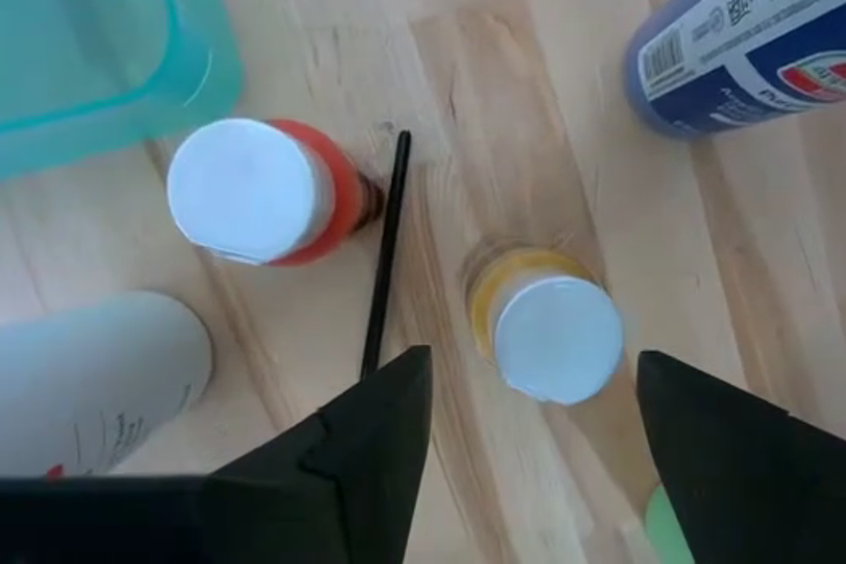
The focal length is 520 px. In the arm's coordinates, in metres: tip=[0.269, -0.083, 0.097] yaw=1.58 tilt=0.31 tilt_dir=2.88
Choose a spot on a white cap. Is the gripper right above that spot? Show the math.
White cap: at (558, 337)
Where the gripper would land: (537, 370)
Error right in the picture ~ 0.004 m
Error up in the picture ~ 0.007 m
Picture right, in the arm's axes = (cos(yaw), sin(yaw)) = (cos(1.58), sin(1.58)) = (-0.009, 1.000)
Picture up, in the arm's axes = (-sin(yaw), cos(yaw)) = (-1.000, -0.009)
Move = error right * picture right + error up * picture up = 0.004 * (-0.009, 1.000) + 0.007 * (-1.000, -0.009) = (-0.007, 0.004) m
Target = tip + move = (0.269, -0.083) + (-0.007, 0.004) = (0.262, -0.079) m
Distance to move = sqrt((-0.007)**2 + 0.004**2) = 0.008 m
Lined up (within 0.02 m)? 0.008 < 0.02, so yes
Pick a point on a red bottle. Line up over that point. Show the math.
Red bottle: at (257, 190)
Where the gripper would land: (537, 370)
Error right in the picture ~ -0.054 m
Error up in the picture ~ 0.036 m
Picture right, in the arm's axes = (cos(yaw), sin(yaw)) = (cos(1.58), sin(1.58)) = (-0.009, 1.000)
Picture up, in the arm's axes = (-sin(yaw), cos(yaw)) = (-1.000, -0.009)
Move = error right * picture right + error up * picture up = -0.054 * (-0.009, 1.000) + 0.036 * (-1.000, -0.009) = (-0.036, -0.054) m
Target = tip + move = (0.269, -0.083) + (-0.036, -0.054) = (0.233, -0.137) m
Distance to move = sqrt((-0.036)**2 + (-0.054)**2) = 0.065 m
Already lined up (within 0.02 m)? 0.065 >= 0.02, so no
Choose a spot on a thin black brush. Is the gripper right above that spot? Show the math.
Thin black brush: at (384, 250)
Where the gripper would land: (537, 370)
Error right in the picture ~ -0.043 m
Error up in the picture ~ 0.026 m
Picture right, in the arm's axes = (cos(yaw), sin(yaw)) = (cos(1.58), sin(1.58)) = (-0.009, 1.000)
Picture up, in the arm's axes = (-sin(yaw), cos(yaw)) = (-1.000, -0.009)
Move = error right * picture right + error up * picture up = -0.043 * (-0.009, 1.000) + 0.026 * (-1.000, -0.009) = (-0.026, -0.043) m
Target = tip + move = (0.269, -0.083) + (-0.026, -0.043) = (0.243, -0.126) m
Distance to move = sqrt((-0.026)**2 + (-0.043)**2) = 0.050 m
Lined up (within 0.02 m)? 0.050 >= 0.02, so no
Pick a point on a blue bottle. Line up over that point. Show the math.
Blue bottle: at (783, 50)
Where the gripper would land: (537, 370)
Error right in the picture ~ 0.056 m
Error up in the picture ~ 0.069 m
Picture right, in the arm's axes = (cos(yaw), sin(yaw)) = (cos(1.58), sin(1.58)) = (-0.009, 1.000)
Picture up, in the arm's axes = (-sin(yaw), cos(yaw)) = (-1.000, -0.009)
Move = error right * picture right + error up * picture up = 0.056 * (-0.009, 1.000) + 0.069 * (-1.000, -0.009) = (-0.070, 0.055) m
Target = tip + move = (0.269, -0.083) + (-0.070, 0.055) = (0.199, -0.028) m
Distance to move = sqrt((-0.070)**2 + 0.055**2) = 0.089 m
Already lined up (within 0.02 m)? 0.089 >= 0.02, so no
